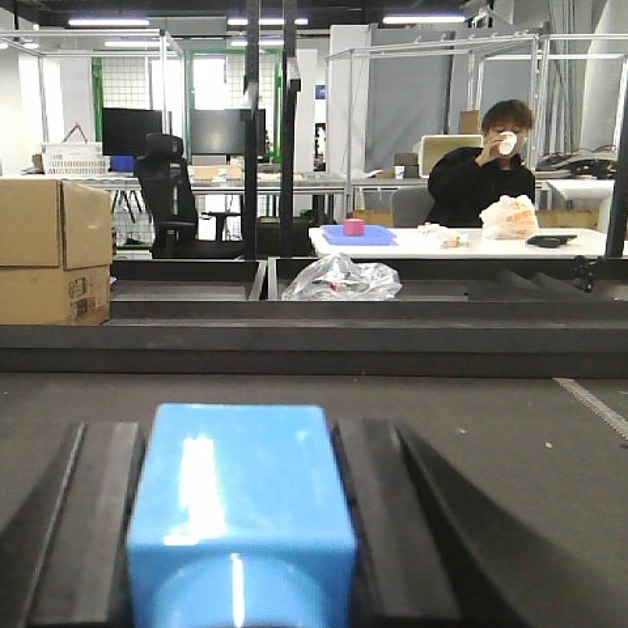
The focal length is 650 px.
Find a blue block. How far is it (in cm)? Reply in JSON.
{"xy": [241, 539], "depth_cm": 7.8}
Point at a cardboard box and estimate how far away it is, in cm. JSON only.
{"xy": [3, 251], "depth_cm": 95.7}
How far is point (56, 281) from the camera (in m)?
0.968
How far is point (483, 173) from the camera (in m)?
2.401
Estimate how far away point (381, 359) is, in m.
0.938
